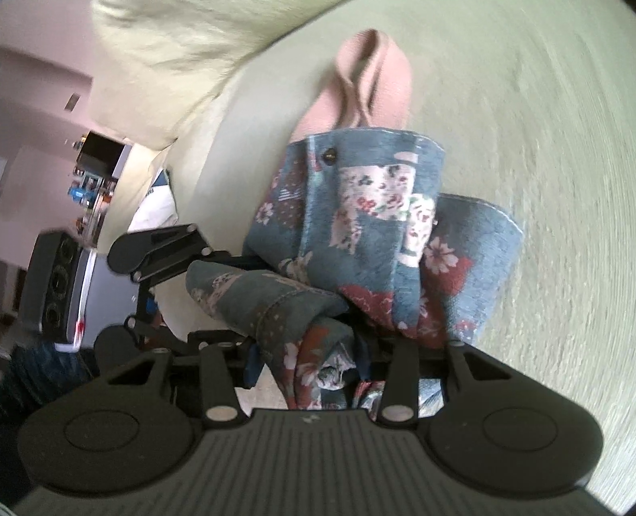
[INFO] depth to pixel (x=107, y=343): 185 millimeters.
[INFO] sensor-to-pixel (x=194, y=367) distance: 82 millimeters.
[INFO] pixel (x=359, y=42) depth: 197 millimeters.
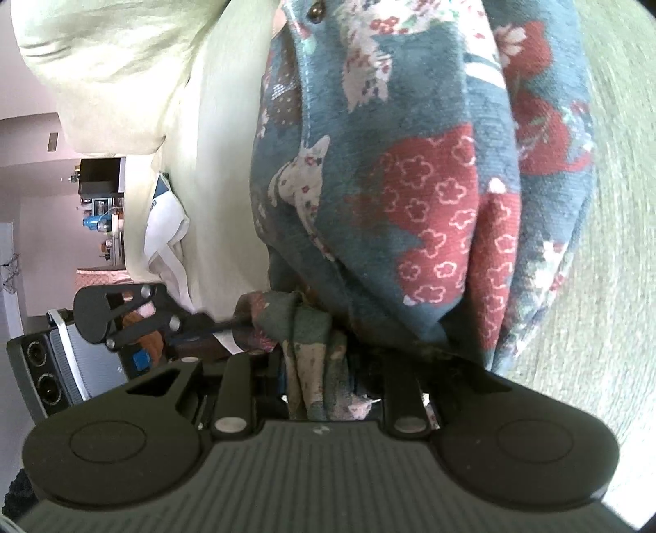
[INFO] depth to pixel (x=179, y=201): 684 millimeters.
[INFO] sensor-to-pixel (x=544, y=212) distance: 75 millimeters.
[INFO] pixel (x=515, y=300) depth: 82 millimeters.
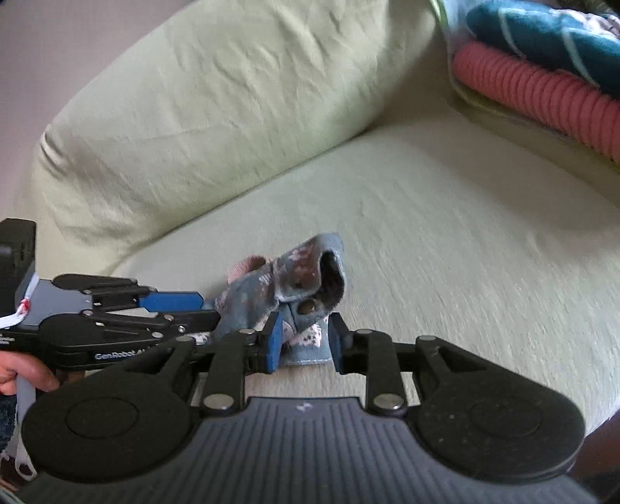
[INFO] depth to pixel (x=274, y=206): 457 millimeters.
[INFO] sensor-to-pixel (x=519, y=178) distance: 244 millimeters.
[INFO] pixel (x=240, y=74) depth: 470 millimeters.
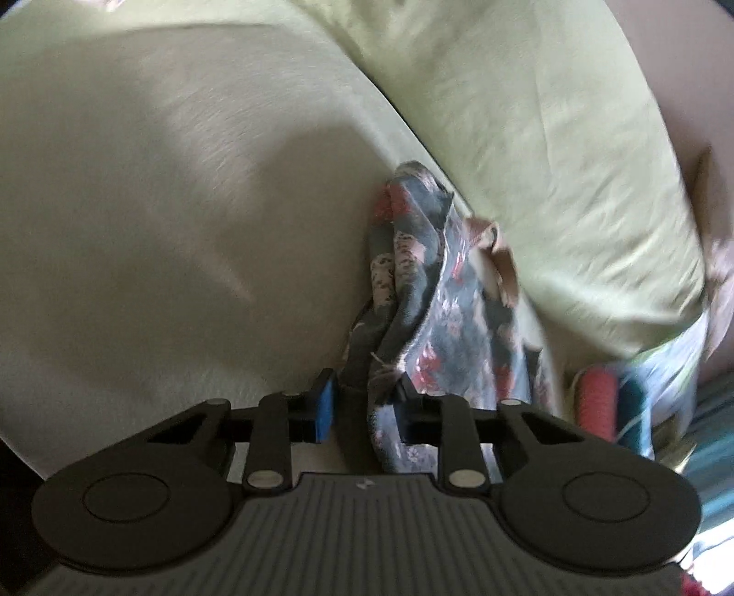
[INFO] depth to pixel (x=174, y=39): 196 millimeters.
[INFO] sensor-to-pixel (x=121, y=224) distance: 132 millimeters.
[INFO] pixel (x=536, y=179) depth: 502 millimeters.
